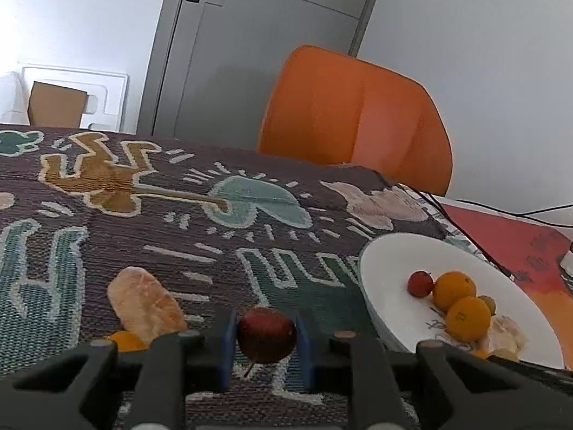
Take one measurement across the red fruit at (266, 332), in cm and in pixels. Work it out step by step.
Physical size ~ 1.9 cm
Edges: (266, 307), (266, 363)
Apparent size = 363 - 307 = 56 px
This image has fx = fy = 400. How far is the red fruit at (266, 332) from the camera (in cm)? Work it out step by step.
Depth = focal length * physical size / apparent size = 400 * 1.9 / 56 = 13.6 cm
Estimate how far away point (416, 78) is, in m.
1.34
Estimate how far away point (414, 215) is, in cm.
49.7
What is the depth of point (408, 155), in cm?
86.9
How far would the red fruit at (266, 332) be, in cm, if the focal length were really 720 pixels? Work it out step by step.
Depth = focal length * physical size / apparent size = 720 * 1.9 / 56 = 24.4 cm
